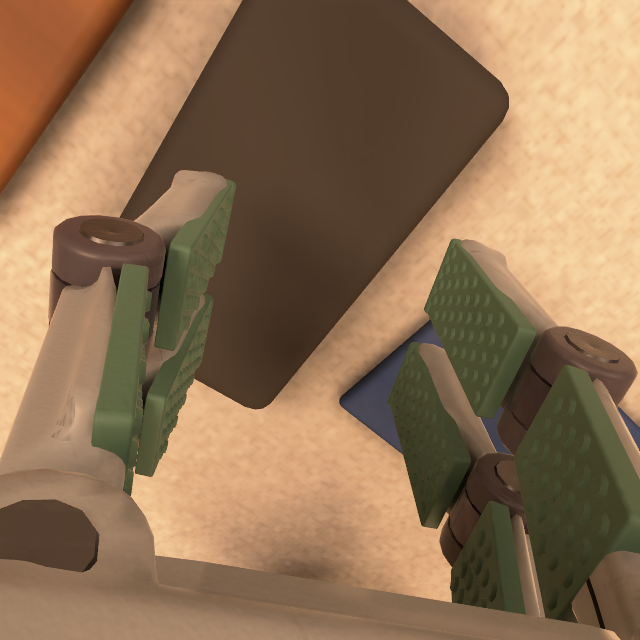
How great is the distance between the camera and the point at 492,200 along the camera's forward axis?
0.198 m

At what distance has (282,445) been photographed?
249mm

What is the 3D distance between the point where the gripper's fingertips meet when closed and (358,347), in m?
0.098

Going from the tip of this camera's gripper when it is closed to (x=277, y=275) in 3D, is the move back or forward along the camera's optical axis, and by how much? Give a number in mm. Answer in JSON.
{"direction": "forward", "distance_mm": 53}

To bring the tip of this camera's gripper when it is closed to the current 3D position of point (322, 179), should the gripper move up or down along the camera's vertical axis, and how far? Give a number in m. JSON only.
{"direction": "up", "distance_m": 0.045}

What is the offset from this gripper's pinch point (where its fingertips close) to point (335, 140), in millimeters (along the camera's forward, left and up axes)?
(33, -4, 55)

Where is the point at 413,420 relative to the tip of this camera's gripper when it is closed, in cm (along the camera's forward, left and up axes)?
(0.5, -2.2, -2.1)

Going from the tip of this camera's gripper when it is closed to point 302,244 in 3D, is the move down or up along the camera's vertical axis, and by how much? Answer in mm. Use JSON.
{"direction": "up", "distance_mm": 27}

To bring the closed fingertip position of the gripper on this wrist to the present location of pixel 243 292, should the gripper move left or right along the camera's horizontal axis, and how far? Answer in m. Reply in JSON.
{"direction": "left", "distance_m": 0.025}

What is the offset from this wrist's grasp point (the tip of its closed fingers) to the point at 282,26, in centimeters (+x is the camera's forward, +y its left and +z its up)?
(2.0, 1.0, 8.1)

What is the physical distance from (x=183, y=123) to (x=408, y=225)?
0.074 meters

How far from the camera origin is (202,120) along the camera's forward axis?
6.29 inches

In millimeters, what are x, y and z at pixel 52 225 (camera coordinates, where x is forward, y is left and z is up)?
(202, 96, 34)

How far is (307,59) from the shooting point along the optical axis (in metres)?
0.153

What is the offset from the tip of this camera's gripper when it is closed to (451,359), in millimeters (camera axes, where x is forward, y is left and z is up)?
(-8, -28, -6)

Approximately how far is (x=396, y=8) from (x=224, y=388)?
0.435 ft

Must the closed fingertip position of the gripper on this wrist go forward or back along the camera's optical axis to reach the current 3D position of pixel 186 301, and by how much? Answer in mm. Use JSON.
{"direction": "back", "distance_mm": 34}

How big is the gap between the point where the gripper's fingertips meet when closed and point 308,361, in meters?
0.101

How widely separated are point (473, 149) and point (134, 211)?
10.5 centimetres

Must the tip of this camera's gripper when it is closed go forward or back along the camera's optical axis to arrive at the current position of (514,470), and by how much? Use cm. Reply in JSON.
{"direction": "back", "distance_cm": 2.1}
